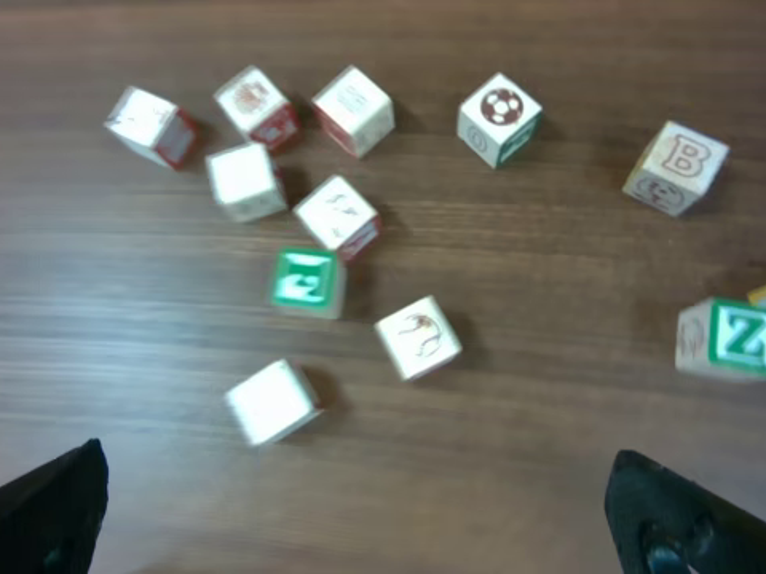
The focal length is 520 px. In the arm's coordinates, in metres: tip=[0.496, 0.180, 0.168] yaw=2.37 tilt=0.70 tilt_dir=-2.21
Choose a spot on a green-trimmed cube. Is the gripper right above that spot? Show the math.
Green-trimmed cube: pixel (307, 294)
Going straight down, the gripper lands at: (394, 443)
Error right in the picture ≈ -0.041 m
Error up in the picture ≈ 0.071 m
Picture right, in the arm's axes = (cos(yaw), sin(yaw)) = (cos(2.37), sin(2.37)) = (-0.717, 0.697)
Picture up, in the arm's axes = (-sin(yaw), cos(yaw)) = (-0.697, -0.717)
Move = error right × picture right + error up × picture up = -0.041 × (-0.717, 0.697) + 0.071 × (-0.697, -0.717) = (-0.020, -0.079) m
Goal = tip + move = (0.496, 0.180) + (-0.020, -0.079) = (0.476, 0.101) m
Distance to move = √((-0.020)² + (-0.079)²) = 0.081 m
Lined up (within 0.02 m)? 0.081 ≥ 0.02, so no
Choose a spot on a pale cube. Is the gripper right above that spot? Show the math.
Pale cube: pixel (679, 165)
Going straight down, the gripper lands at: (394, 443)
Error right in the picture ≈ 0.141 m
Error up in the picture ≈ 0.133 m
Picture right, in the arm's axes = (cos(yaw), sin(yaw)) = (cos(2.37), sin(2.37)) = (-0.717, 0.697)
Picture up, in the arm's axes = (-sin(yaw), cos(yaw)) = (-0.697, -0.717)
Move = error right × picture right + error up × picture up = 0.141 × (-0.717, 0.697) + 0.133 × (-0.697, -0.717) = (-0.194, 0.003) m
Goal = tip + move = (0.496, 0.180) + (-0.194, 0.003) = (0.302, 0.183) m
Distance to move = √((-0.194)² + 0.003²) = 0.194 m
Lined up (within 0.02 m)? 0.194 ≥ 0.02, so no
